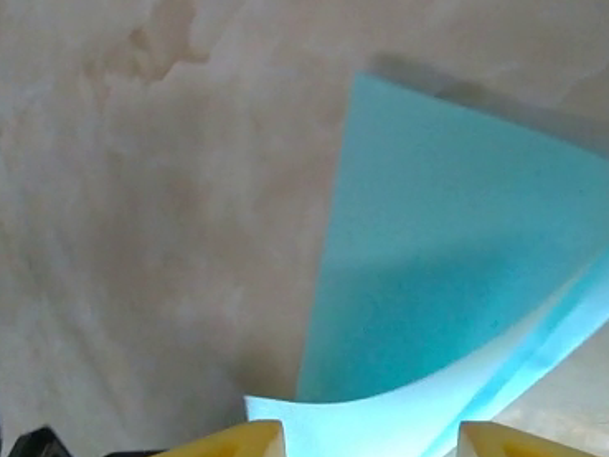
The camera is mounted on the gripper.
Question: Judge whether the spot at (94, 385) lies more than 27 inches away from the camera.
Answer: No.

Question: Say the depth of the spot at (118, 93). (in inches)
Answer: 9.7

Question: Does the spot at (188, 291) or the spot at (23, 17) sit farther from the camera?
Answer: spot at (23, 17)

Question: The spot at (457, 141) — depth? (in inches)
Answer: 5.8

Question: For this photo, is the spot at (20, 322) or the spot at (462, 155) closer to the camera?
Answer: spot at (462, 155)

